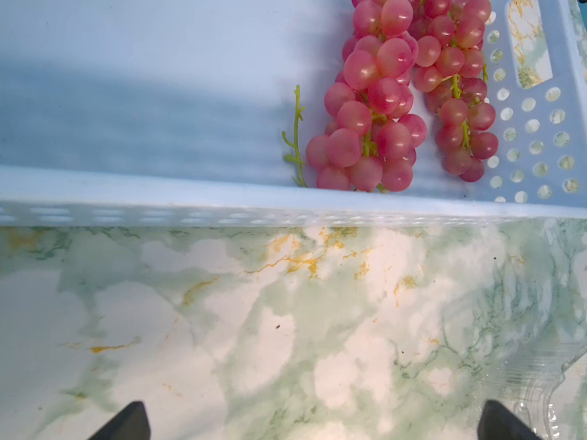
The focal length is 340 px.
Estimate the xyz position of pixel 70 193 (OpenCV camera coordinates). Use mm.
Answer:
(-43, -5, 67)

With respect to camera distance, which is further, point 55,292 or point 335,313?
point 335,313

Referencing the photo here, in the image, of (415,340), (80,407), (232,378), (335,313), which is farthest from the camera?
(415,340)

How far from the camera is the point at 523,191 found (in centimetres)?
23.9

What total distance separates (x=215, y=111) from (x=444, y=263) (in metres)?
0.18

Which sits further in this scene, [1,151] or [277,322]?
[277,322]

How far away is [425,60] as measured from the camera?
9.37 inches

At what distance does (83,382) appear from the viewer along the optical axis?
13.0 centimetres

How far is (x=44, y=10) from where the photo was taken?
14.5cm

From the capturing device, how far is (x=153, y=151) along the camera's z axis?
0.16 meters

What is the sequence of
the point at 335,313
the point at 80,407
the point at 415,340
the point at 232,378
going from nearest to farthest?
the point at 80,407 < the point at 232,378 < the point at 335,313 < the point at 415,340

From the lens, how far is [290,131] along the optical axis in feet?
0.64

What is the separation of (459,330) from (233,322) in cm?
16.9

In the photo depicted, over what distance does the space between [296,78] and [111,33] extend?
9.5 centimetres

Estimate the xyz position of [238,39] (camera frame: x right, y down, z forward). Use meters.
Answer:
(-0.029, -0.092, 0.188)

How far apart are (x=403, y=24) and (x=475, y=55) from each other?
3.21 inches

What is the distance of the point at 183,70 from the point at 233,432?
0.531ft

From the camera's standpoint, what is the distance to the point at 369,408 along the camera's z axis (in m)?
0.19

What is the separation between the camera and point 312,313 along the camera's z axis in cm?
18.2

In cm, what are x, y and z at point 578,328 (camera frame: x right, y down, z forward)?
(28.4, 10.2, 32.2)

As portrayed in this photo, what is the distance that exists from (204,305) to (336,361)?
0.08 metres

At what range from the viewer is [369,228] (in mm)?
213
